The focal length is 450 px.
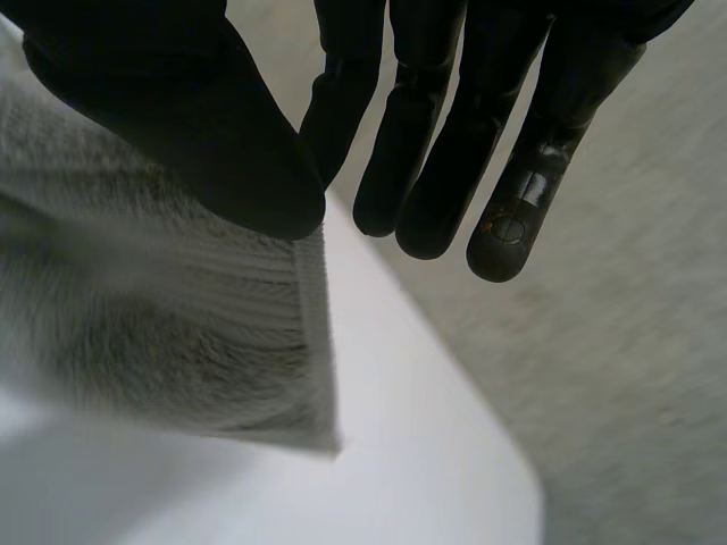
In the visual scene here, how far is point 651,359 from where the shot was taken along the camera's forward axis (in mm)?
593

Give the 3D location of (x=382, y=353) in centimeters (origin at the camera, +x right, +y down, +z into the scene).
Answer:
(2.9, 10.8, 57.0)

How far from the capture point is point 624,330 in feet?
1.968

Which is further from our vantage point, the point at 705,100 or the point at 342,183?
the point at 342,183

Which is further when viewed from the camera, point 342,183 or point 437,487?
point 342,183

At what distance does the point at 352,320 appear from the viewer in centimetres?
55.9

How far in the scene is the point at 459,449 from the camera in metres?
0.571

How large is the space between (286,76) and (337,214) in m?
0.245

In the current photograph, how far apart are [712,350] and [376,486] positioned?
463mm

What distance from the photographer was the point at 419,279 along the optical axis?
0.706m

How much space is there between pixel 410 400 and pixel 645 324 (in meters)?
0.330

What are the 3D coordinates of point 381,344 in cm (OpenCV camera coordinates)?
(2.8, 9.8, 57.7)

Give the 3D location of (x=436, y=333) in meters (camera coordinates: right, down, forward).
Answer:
(0.122, 0.102, 0.710)

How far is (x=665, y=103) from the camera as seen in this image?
53.2 centimetres

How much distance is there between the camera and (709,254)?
21.38 inches

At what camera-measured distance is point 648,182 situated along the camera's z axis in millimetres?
555

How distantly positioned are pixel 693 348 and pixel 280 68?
0.725 m

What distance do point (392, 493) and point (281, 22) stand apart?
69.5cm

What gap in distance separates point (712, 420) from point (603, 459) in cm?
14.8

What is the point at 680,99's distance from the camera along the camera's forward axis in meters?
0.525
